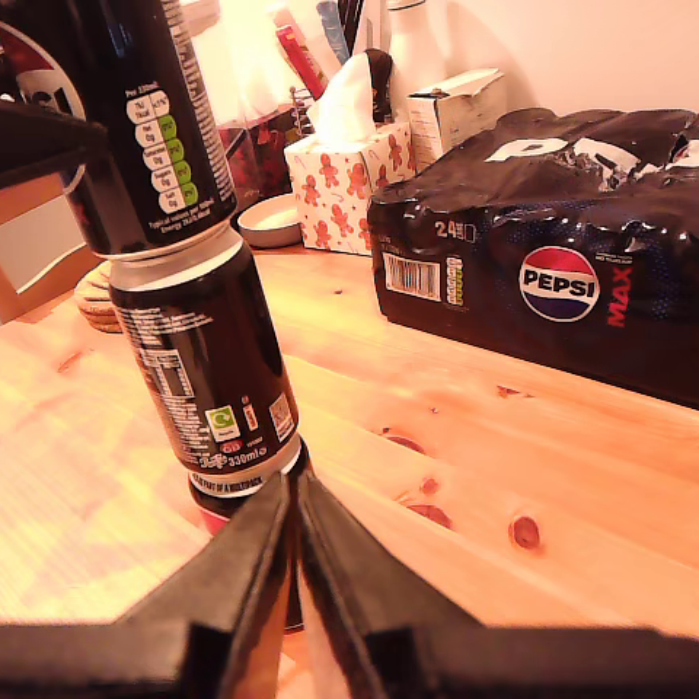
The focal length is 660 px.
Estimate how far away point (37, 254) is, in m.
0.99
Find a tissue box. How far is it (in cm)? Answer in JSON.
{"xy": [335, 182], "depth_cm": 72.2}
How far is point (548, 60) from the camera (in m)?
0.68
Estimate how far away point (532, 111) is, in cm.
66.4
